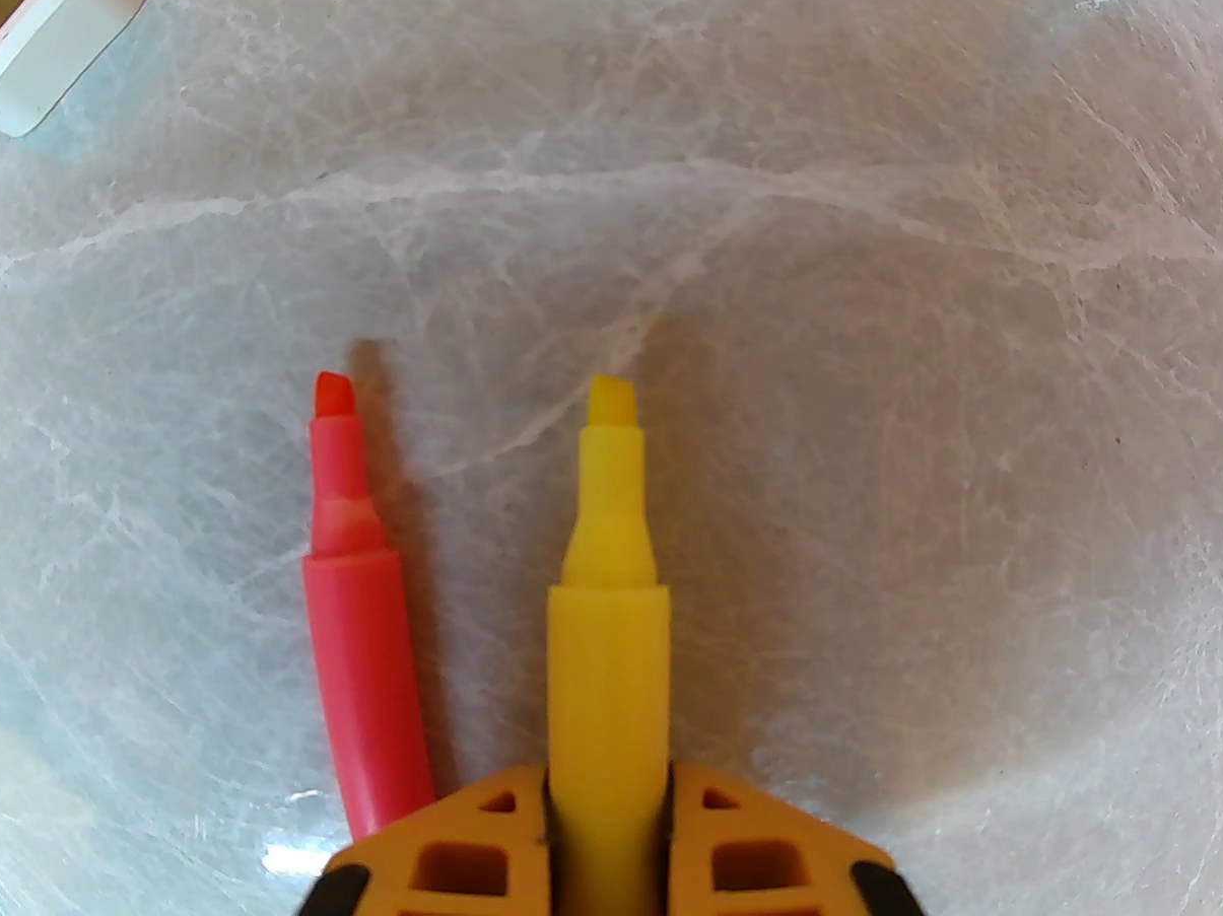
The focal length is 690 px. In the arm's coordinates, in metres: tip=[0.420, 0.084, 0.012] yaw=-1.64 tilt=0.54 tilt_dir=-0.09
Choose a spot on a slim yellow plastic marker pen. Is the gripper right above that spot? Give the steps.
Slim yellow plastic marker pen: pixel (610, 608)
Going straight down, the gripper lands at: (606, 773)
Offset right in the picture: about 0.000 m
Offset up in the picture: about 0.028 m
Picture right, in the arm's axes = (cos(yaw), sin(yaw)) = (cos(-1.64), sin(-1.64)) = (-0.069, -0.998)
Picture up, in the arm's axes = (-sin(yaw), cos(yaw)) = (0.998, -0.069)
Move = offset right * picture right + offset up * picture up = 0.000 * (-0.069, -0.998) + 0.028 * (0.998, -0.069) = (0.028, -0.002) m
New position = tip + move = (0.420, 0.084) + (0.028, -0.002) = (0.448, 0.082) m
Length of the move = sqrt(0.028^2 + (-0.002)^2) = 0.028 m
Lined up (within 0.02 m)? 0.028 >= 0.02, so no
